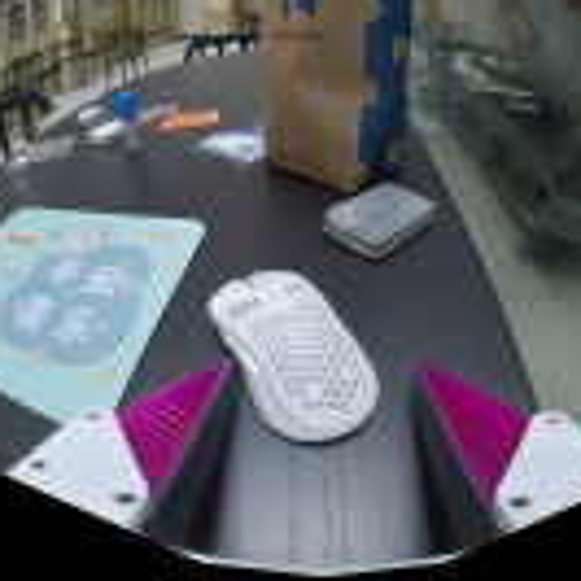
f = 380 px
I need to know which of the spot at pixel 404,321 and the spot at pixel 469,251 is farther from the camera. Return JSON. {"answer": "spot at pixel 469,251"}
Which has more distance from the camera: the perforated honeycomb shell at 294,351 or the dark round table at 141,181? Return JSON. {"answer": "dark round table"}
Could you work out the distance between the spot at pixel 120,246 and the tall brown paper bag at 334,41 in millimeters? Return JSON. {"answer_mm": 263}
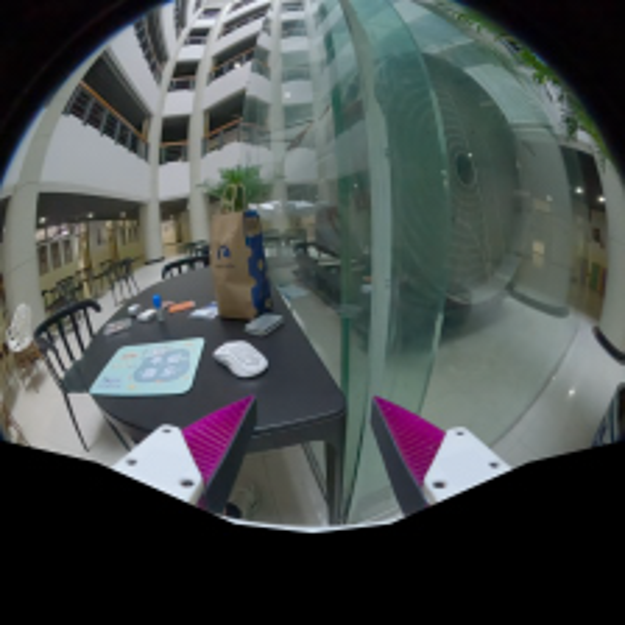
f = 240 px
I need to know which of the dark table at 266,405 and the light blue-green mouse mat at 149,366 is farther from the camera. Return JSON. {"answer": "light blue-green mouse mat"}
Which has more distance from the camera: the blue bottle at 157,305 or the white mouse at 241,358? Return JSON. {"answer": "blue bottle"}
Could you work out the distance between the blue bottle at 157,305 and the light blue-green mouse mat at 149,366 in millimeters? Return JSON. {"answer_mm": 313}
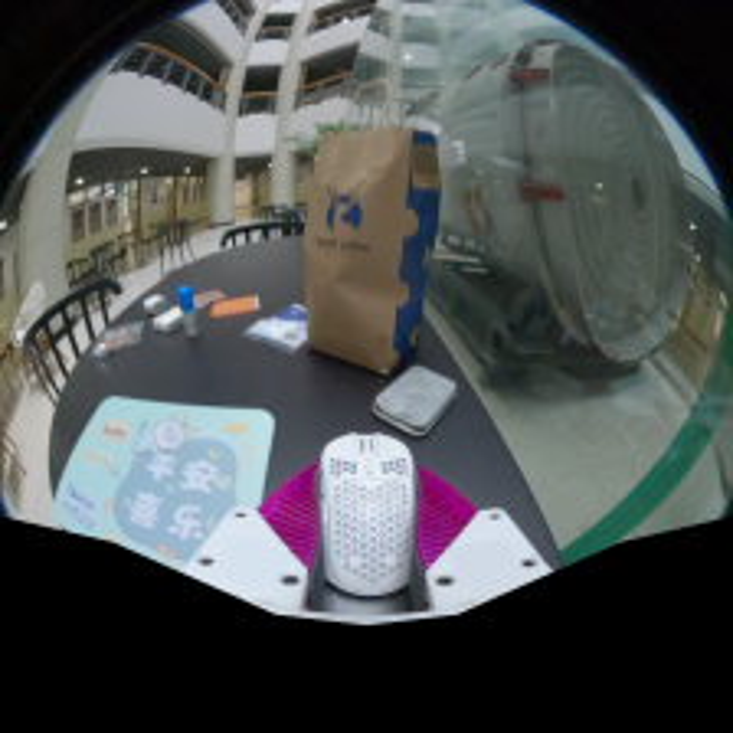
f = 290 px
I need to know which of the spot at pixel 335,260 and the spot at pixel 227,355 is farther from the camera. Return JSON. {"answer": "spot at pixel 227,355"}
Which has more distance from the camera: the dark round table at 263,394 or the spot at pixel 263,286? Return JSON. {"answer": "spot at pixel 263,286"}
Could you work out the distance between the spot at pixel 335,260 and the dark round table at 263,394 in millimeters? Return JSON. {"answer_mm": 172}
